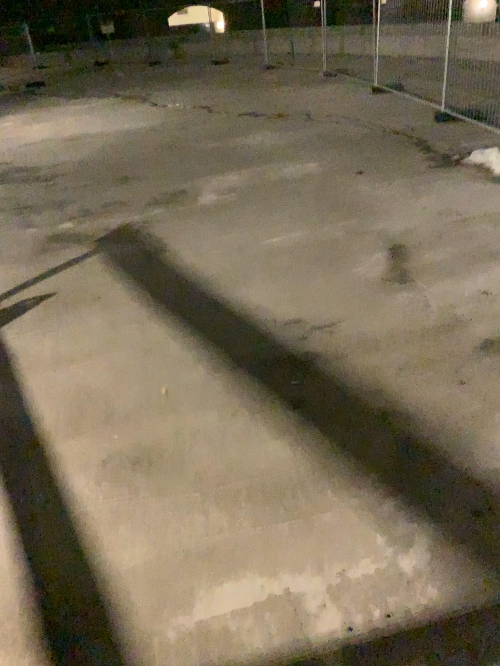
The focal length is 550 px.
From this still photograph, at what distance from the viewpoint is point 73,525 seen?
231cm

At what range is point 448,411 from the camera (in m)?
2.72

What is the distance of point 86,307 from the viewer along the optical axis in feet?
12.7

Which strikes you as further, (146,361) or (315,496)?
(146,361)

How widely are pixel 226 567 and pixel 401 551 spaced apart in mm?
663

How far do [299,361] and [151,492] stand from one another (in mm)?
1145

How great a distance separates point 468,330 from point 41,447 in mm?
2476

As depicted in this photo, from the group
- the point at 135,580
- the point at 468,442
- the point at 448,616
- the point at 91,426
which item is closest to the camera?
the point at 448,616

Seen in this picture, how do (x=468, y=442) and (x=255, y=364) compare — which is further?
(x=255, y=364)

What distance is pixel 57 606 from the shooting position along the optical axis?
200 centimetres

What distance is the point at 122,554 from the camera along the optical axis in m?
2.16

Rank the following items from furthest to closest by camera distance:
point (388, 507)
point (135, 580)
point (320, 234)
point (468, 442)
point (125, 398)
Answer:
point (320, 234)
point (125, 398)
point (468, 442)
point (388, 507)
point (135, 580)

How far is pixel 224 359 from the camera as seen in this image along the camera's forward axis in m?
3.24

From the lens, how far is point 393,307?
3604 millimetres

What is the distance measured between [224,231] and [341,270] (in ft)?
4.30

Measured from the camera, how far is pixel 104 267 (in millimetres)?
4430

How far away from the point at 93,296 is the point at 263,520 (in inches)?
92.2

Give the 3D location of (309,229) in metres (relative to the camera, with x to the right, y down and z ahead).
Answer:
(0.54, -0.85, 4.85)

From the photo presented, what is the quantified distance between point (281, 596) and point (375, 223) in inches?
140

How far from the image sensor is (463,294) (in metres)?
3.67

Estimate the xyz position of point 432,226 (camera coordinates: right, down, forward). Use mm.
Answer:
(1565, -849, 4715)

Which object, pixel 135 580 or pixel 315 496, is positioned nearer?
pixel 135 580

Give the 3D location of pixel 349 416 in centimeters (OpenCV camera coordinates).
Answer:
(50, 45, 274)
